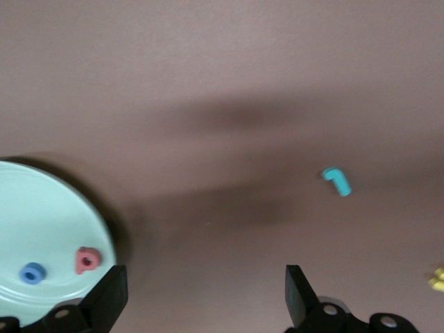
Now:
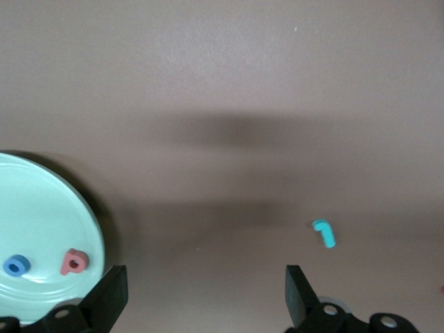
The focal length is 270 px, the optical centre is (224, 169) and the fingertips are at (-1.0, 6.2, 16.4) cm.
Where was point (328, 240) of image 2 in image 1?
[342, 187]
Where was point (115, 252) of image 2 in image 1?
[126, 245]
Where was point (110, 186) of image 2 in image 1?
[113, 183]
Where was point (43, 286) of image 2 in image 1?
[62, 289]
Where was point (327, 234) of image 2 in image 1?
[340, 181]
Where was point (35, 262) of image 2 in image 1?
[49, 267]
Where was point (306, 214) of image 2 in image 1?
[314, 164]
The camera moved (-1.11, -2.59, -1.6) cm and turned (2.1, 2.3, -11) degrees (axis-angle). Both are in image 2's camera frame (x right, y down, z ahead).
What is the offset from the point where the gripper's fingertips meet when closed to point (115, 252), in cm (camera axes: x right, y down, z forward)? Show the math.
Match in image 1: (126, 245)
Lens distortion: small
Corrected for the turn = (126, 245) rotated by (-2.1, -2.3, 11) degrees = (98, 235)
Disparity in x = 98 - 115 = -17 px
Pixels from centre = 98 - 224 = -126 px
Depth = (focal length * move right - pixels from centre * move ahead) / disparity = (270 * (-1.11) - (-126) * (-1.6)) / (-17) = (-299.7 - 201.6) / (-17) = -501.3 / (-17) = 29.5 cm
Right of the camera ≈ -12.0 cm
Down from the camera ≈ 9.2 cm
From the fingertips = (right, down, depth) - fingertips = (-12.0, 9.2, 29.5) - (-1.0, 6.2, 16.4) = (-11.0, 3.0, 13.1) cm
Between the fingers? no
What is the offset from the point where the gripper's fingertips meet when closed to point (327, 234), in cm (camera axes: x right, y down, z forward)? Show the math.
Match in image 1: (340, 181)
Lens distortion: small
Corrected for the turn = (340, 181) rotated by (-2.1, -2.3, 11) degrees = (323, 211)
Disparity in y = 211 - 234 = -23 px
Pixels from centre = 211 - 169 = 42 px
Depth = (focal length * move down - pixels from centre * move ahead) / disparity = (270 * (-2.59) - 42 * (-1.6)) / (-23) = (-699.3 - (-67.2)) / (-23) = -632.1 / (-23) = 27.5 cm
Right of the camera = (x - centre x) * depth / focal length = (327 - 224) * 27.5 / 270 = 10.5 cm
Down from the camera = (y - centre y) * depth / focal length = (234 - 169) * 27.5 / 270 = 6.6 cm
From the fingertips = (right, down, depth) - fingertips = (10.5, 6.6, 27.5) - (-1.0, 6.2, 16.4) = (11.5, 0.4, 11.1) cm
Between the fingers? no
